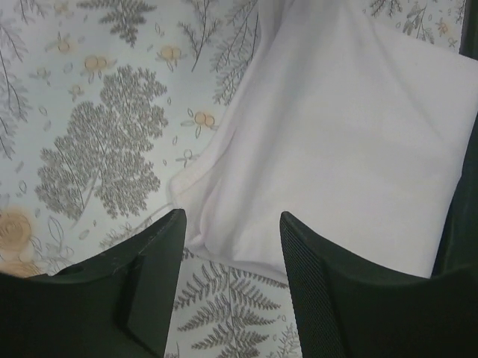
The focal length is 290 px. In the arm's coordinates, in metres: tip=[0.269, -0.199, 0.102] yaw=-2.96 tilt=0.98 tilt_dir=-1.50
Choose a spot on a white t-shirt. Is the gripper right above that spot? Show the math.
White t-shirt: pixel (344, 133)
Spot straight below the gripper: (214, 214)
Offset right in the image ≈ 0.097 m
Offset up in the image ≈ 0.063 m
Image right, in the arm's axes = (cos(yaw), sin(yaw)) = (cos(-2.96), sin(-2.96)) = (-0.984, -0.181)
Image up, in the arm's axes = (-sin(yaw), cos(yaw)) = (0.181, -0.984)
Move = offset right × image right + offset up × image up = 0.097 × (-0.984, -0.181) + 0.063 × (0.181, -0.984) = (-0.084, -0.080) m
New position = tip + move = (0.269, -0.199) + (-0.084, -0.080) = (0.185, -0.279) m
Length of the move = √((-0.084)² + (-0.080)²) = 0.116 m
Lined up (within 0.02 m)? 0.116 ≥ 0.02, so no
